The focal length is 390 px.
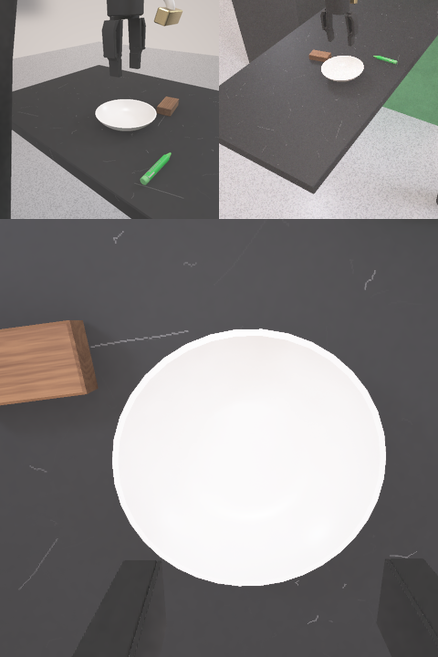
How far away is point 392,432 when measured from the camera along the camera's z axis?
0.23 meters

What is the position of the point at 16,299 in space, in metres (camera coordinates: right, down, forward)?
(-0.106, -0.073, 0.208)

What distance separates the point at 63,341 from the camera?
0.635 ft

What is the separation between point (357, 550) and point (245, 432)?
0.11 metres

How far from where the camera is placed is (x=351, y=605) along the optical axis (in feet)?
0.85

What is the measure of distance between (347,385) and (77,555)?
0.19 metres

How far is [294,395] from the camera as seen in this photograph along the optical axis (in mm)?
213

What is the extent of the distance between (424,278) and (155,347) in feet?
0.48

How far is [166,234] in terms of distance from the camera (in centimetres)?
19.8

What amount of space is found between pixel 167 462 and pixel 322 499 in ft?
0.30

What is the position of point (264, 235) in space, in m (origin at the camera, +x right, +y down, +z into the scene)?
(0.023, -0.102, 0.197)

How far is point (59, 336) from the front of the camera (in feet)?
0.63

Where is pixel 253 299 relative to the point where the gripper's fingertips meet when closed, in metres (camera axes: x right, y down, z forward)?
(0.003, -0.117, 0.096)

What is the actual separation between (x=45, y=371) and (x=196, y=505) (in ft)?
0.36

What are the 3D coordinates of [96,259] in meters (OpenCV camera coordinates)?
(-0.063, -0.091, 0.202)

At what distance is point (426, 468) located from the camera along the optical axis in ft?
0.76

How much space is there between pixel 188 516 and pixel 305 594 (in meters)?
0.10

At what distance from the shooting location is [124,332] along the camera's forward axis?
212 mm

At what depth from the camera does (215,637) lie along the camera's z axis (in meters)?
0.27
